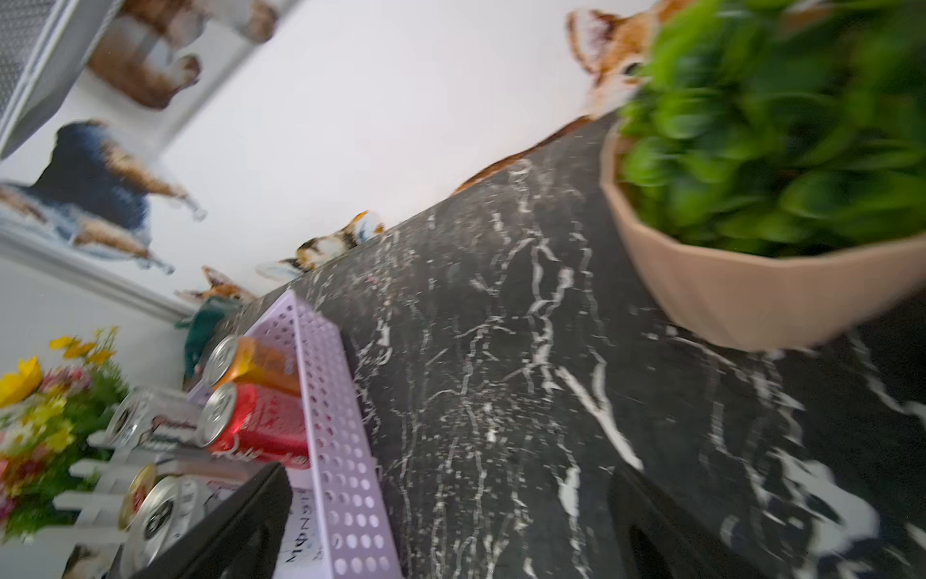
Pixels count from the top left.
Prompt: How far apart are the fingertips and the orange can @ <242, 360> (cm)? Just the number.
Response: 32.5

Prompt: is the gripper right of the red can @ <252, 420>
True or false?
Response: True

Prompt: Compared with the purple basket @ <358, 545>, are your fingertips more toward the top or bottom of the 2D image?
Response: Top

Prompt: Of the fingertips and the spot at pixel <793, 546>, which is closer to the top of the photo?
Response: The fingertips

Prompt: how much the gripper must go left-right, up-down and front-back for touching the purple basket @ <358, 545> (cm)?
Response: 6.8 left; 17.6 down; 7.4 forward

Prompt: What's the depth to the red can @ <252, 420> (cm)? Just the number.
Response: 29.5

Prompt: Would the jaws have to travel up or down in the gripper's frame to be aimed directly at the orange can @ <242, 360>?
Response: down

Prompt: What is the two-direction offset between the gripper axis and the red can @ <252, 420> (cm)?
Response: 18.1 left; 14.0 down

